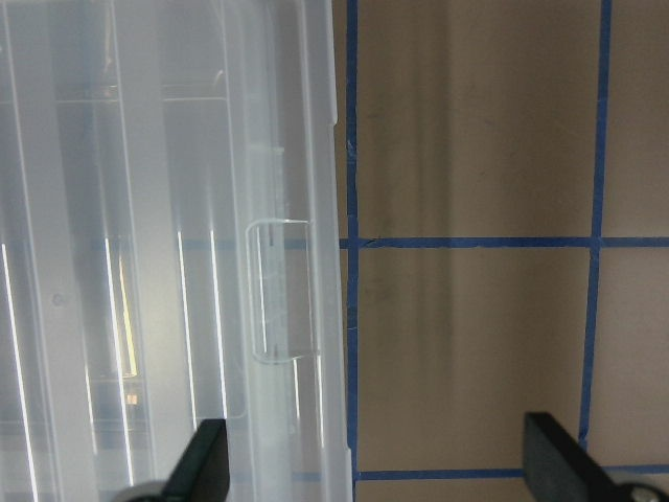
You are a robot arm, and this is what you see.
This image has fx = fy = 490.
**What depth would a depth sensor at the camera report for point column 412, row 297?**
47.2cm.

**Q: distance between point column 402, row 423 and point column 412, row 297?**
12.8cm.

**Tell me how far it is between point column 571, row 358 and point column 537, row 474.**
39.3cm.

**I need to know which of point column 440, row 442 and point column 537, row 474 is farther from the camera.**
Point column 440, row 442.

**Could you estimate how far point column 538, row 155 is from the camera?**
45.9cm.

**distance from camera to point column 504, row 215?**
46.5cm.

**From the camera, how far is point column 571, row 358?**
48.3cm.

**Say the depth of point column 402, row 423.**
48.7cm.

